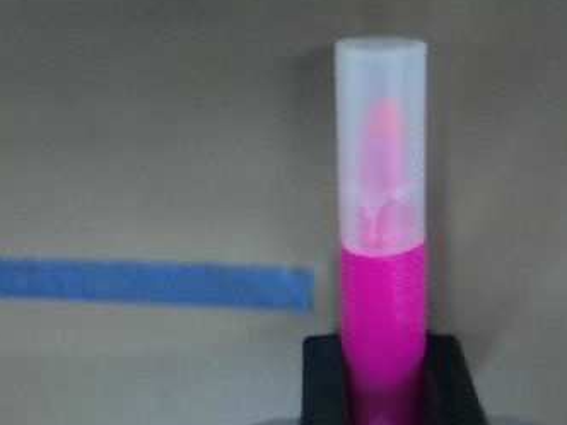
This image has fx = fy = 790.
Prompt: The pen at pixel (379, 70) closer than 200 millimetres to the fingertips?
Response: yep

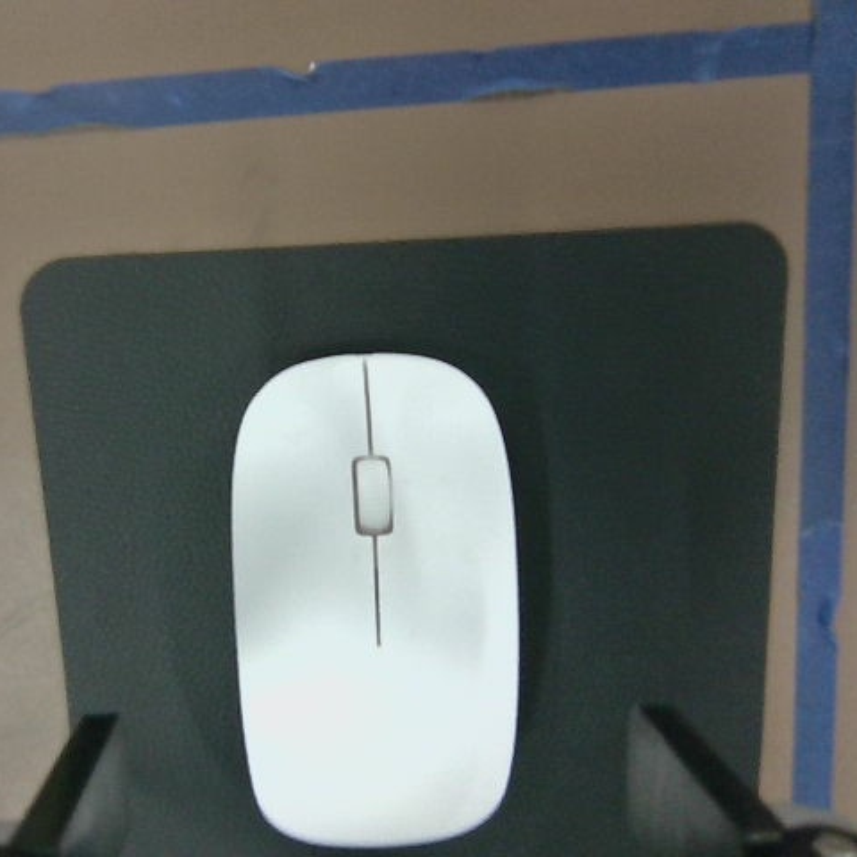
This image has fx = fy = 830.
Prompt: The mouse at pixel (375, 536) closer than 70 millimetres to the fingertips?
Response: yep

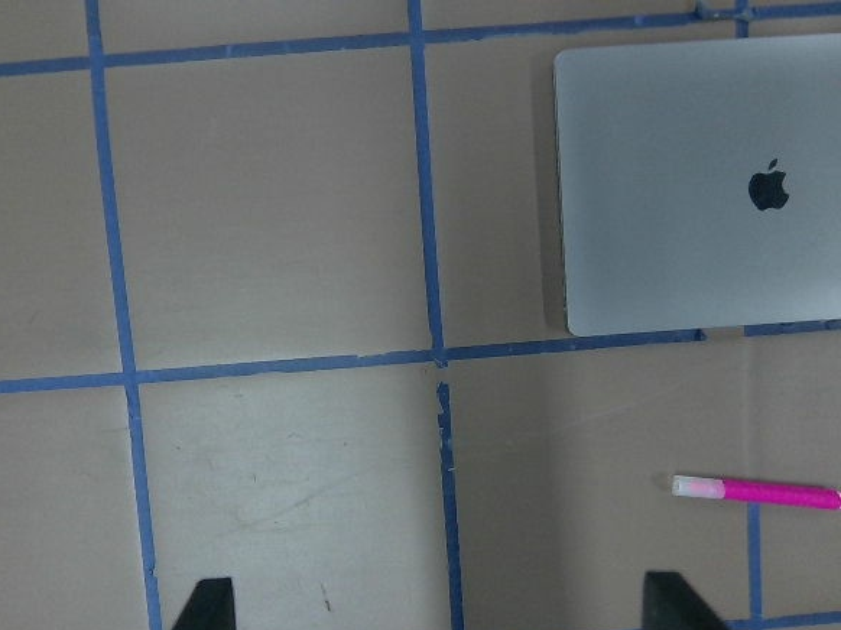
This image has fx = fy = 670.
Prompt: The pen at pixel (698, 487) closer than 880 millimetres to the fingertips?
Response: yep

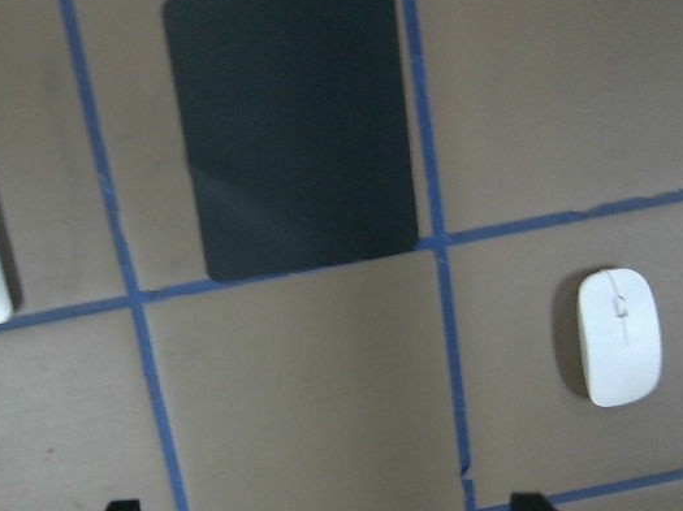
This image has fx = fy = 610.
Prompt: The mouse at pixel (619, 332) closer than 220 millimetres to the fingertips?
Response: nope

